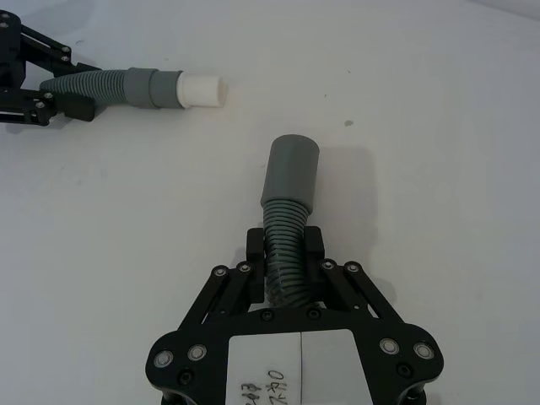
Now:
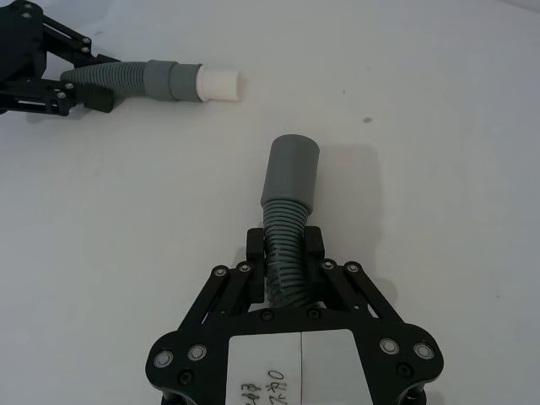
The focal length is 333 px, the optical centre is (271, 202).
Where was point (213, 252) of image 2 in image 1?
[197, 259]
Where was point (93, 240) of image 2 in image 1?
[75, 250]
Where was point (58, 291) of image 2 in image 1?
[39, 303]
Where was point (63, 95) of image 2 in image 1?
[42, 105]
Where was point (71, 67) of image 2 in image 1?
[50, 77]
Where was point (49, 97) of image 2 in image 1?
[28, 107]
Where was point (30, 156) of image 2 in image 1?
[10, 167]
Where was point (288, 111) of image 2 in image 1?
[270, 116]
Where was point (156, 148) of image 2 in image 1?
[138, 156]
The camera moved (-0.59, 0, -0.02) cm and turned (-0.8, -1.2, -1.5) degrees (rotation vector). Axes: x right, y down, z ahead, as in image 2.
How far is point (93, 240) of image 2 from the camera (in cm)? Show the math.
Match in image 1: (75, 250)
Lens distortion: small
With the camera's turn undone = (75, 250) rotated by (0.8, 1.2, 1.5) degrees = (84, 240)
Parallax in x = 84 - 93 = -9 px, too small to triangulate
Estimated depth ≈ 19.4 cm
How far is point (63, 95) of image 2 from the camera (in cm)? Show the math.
Match in image 1: (42, 105)
Lens distortion: small
With the camera's turn undone = (42, 105) rotated by (0.8, 1.2, 1.5) degrees = (54, 96)
Parallax in x = 54 - 63 = -9 px, too small to triangulate
Estimated depth ≈ 20.6 cm
